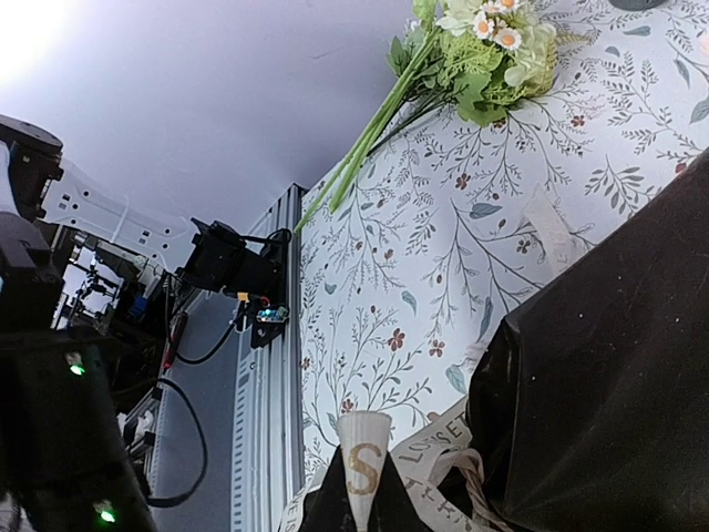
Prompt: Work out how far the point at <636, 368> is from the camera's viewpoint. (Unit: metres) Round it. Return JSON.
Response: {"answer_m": 0.10}

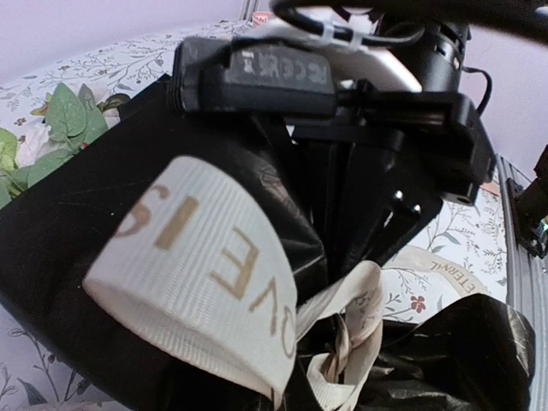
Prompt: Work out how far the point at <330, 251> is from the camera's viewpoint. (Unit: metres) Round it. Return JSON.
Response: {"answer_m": 0.13}

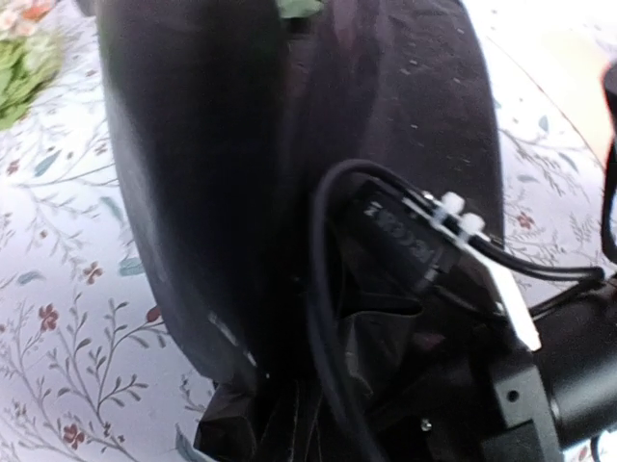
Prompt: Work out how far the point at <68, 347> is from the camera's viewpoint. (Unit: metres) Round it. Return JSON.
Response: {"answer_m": 0.16}

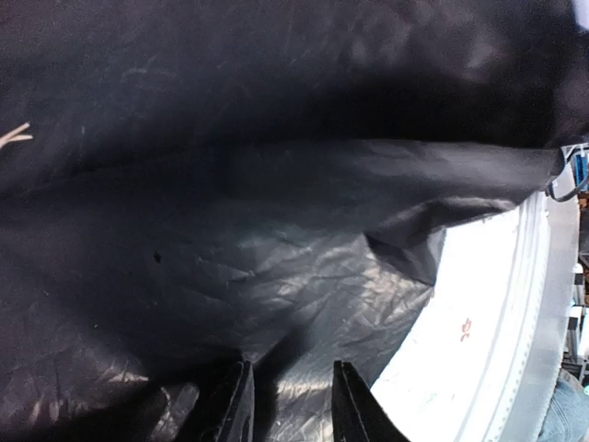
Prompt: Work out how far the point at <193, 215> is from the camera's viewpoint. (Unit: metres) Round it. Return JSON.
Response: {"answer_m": 0.09}

